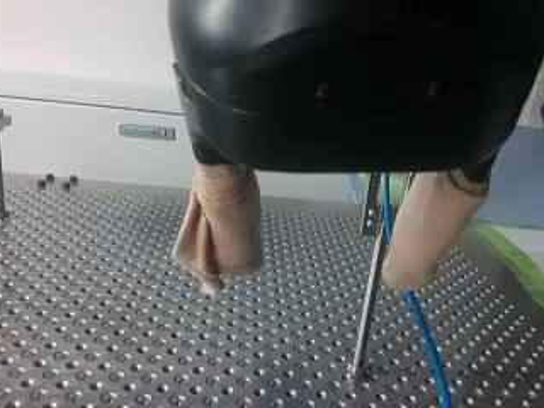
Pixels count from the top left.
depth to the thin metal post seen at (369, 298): 0.338 meters
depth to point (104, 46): 1.276 meters
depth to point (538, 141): 1.144 meters
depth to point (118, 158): 1.110 meters
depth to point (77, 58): 1.279 meters
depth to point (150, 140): 1.113 meters
